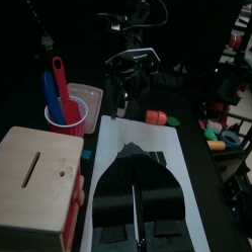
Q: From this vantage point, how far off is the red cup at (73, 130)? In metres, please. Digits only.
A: 0.421
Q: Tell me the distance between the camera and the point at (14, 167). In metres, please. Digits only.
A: 0.311
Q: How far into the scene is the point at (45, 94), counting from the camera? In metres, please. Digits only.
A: 0.434
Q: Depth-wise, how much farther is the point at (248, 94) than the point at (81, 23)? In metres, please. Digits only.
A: 2.310
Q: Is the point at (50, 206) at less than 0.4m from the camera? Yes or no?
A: Yes.
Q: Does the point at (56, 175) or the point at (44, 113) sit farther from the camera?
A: point at (44, 113)
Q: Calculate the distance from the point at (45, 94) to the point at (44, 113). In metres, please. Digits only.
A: 0.230
